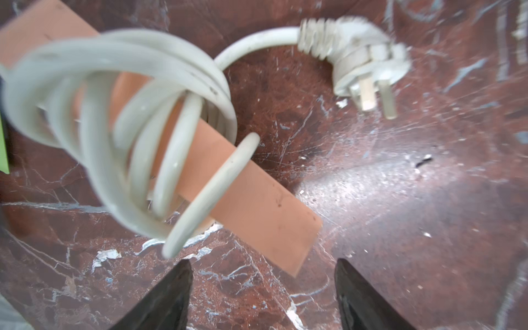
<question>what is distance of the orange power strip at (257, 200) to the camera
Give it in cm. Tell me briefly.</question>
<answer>8.8 cm.</answer>
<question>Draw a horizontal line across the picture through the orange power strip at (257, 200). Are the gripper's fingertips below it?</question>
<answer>Yes.</answer>
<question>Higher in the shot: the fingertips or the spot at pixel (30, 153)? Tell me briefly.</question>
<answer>In the shot, the spot at pixel (30, 153) appears higher than the fingertips.</answer>
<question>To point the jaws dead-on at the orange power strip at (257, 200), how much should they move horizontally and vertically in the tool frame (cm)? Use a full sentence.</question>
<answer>Move 0.3 cm to the left and 3.4 cm up to align with the orange power strip at (257, 200).</answer>
